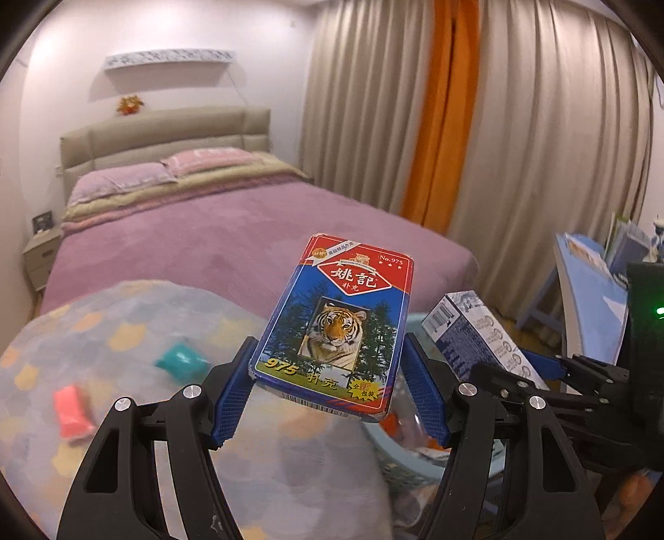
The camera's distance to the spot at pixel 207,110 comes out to 1.63m.
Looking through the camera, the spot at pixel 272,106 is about 2.13m away.
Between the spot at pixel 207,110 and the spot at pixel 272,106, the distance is 0.73m.
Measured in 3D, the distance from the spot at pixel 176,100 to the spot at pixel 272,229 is 1.68m.
